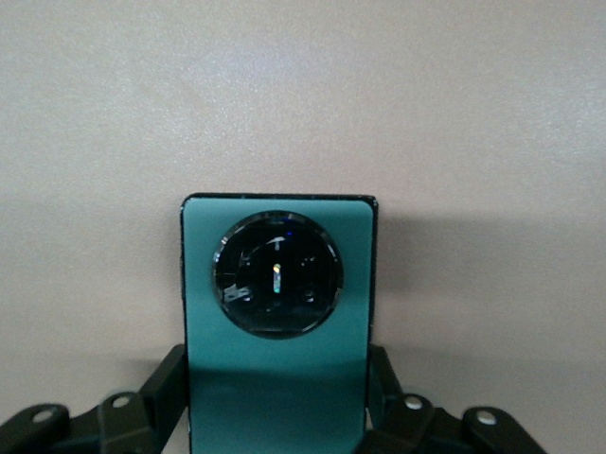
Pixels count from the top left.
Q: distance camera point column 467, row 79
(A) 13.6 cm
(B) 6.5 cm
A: (A) 13.6 cm
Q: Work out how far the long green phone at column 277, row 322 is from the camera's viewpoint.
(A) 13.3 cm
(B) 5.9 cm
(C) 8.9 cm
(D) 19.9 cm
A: (A) 13.3 cm
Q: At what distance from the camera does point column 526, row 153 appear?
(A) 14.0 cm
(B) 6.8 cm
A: (A) 14.0 cm
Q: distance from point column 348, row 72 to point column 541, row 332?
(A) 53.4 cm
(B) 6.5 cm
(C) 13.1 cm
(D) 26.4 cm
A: (C) 13.1 cm
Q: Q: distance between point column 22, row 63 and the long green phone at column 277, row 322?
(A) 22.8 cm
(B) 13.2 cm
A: (B) 13.2 cm
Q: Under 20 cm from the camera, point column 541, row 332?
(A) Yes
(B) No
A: (A) Yes
